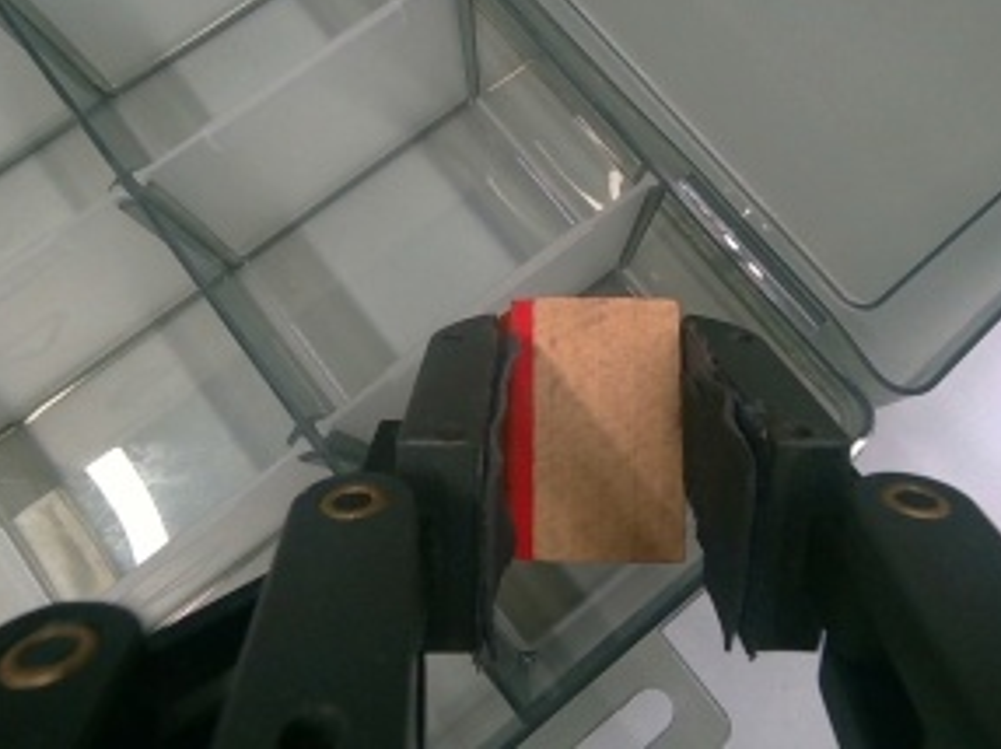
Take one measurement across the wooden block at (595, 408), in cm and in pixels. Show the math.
Real size ~ 3.1 cm
Edges: (595, 299), (595, 561)
Size in the image = 561 - 299 = 262 px
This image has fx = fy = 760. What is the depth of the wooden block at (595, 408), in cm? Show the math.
Depth = focal length * real size / size in the image = 760 * 3.1 / 262 = 9.0 cm
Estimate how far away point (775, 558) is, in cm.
7.4
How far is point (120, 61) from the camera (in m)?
0.155
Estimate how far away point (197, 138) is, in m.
0.116
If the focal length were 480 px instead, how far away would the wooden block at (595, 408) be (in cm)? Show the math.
Depth = focal length * real size / size in the image = 480 * 3.1 / 262 = 5.7 cm
